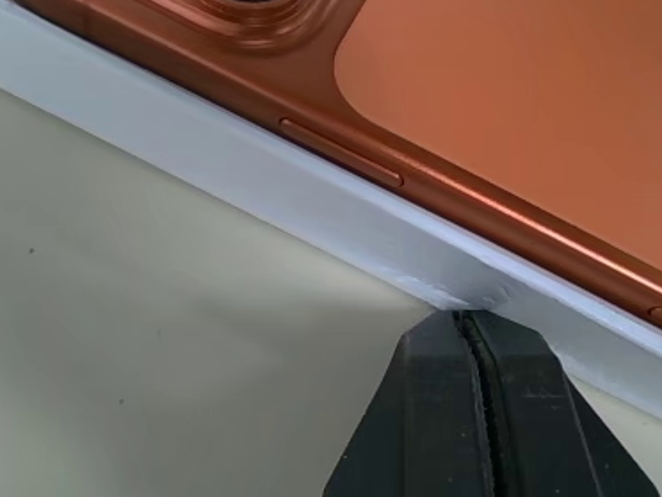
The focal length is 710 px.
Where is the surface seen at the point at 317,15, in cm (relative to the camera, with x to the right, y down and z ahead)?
(-0.2, -3.0, 9.0)

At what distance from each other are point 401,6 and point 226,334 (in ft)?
0.16

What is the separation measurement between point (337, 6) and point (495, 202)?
3.3cm

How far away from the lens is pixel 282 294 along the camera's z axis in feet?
0.33

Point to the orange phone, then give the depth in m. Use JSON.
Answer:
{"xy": [629, 107], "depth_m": 0.096}

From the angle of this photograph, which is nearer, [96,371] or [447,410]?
[447,410]

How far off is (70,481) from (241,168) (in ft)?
0.14

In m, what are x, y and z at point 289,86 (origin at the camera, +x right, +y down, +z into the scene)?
(-0.005, -0.019, 0.085)

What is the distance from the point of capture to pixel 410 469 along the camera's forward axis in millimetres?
60

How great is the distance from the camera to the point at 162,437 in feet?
0.29

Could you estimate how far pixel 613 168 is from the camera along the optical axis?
89 millimetres

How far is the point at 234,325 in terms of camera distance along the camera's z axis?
0.318 ft

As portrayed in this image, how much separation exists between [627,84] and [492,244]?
35mm

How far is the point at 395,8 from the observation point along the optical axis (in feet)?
0.31

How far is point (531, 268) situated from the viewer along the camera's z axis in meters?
0.09

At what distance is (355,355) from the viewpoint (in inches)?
3.88

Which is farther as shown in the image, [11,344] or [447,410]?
[11,344]
